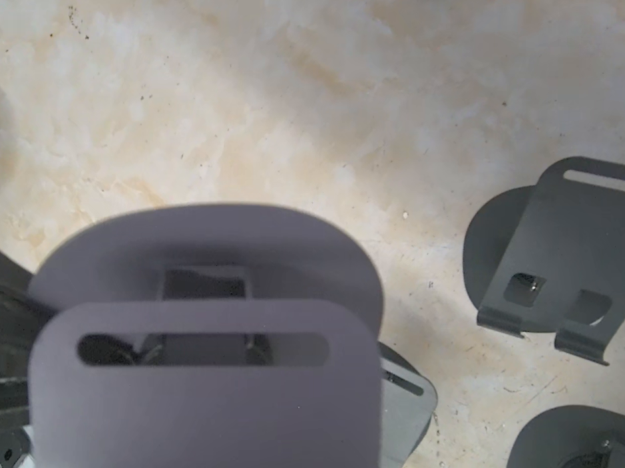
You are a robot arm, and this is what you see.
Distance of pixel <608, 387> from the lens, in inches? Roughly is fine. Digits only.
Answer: 12
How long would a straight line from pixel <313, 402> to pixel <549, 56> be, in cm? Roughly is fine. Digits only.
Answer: 31
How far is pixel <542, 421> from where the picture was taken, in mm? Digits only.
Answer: 292
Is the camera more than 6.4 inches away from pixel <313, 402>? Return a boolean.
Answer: False
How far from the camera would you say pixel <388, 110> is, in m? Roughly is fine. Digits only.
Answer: 0.33
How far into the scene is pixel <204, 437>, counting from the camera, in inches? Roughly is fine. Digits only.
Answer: 3
